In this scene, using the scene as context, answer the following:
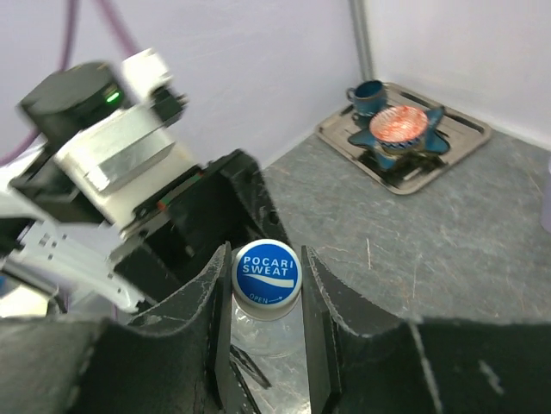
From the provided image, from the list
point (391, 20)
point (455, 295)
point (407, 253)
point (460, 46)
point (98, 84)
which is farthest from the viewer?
point (391, 20)

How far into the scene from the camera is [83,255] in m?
0.503

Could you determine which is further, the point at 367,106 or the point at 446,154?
the point at 367,106

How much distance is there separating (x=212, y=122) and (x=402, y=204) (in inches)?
18.85

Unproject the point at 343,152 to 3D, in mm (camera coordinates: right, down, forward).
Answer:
(168, -134, 817)

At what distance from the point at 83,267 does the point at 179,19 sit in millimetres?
505

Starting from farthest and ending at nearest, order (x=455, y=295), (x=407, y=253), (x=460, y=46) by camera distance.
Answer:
(x=460, y=46), (x=407, y=253), (x=455, y=295)

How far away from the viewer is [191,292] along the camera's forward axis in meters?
0.093

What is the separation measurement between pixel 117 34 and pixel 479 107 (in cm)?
76.6

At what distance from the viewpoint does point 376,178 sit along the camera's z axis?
2.395 ft

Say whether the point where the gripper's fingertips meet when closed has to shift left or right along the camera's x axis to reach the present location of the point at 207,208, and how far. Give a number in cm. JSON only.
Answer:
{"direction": "left", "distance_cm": 3.9}

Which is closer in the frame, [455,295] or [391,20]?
[455,295]

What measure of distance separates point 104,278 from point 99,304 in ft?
1.120

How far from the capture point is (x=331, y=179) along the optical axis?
781mm

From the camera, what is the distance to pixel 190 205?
20.0cm

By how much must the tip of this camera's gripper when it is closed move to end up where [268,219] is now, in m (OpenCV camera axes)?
(-0.002, -0.013, 0.069)

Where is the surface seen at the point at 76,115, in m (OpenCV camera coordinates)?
(-0.119, -0.056, 0.201)

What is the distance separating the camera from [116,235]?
844 mm

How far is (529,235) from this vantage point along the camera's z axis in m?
0.549

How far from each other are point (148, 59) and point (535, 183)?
0.691 m

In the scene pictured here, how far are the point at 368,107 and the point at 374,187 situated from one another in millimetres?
242

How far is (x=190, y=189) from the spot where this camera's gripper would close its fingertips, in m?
0.073

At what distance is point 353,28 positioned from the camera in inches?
34.70

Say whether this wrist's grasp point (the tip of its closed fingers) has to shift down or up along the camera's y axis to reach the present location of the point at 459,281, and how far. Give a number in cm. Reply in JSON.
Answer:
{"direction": "down", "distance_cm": 9.9}

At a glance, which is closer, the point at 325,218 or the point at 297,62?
the point at 325,218

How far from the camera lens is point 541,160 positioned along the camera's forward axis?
625 millimetres

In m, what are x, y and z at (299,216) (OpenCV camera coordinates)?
(0.056, 0.018, 0.747)
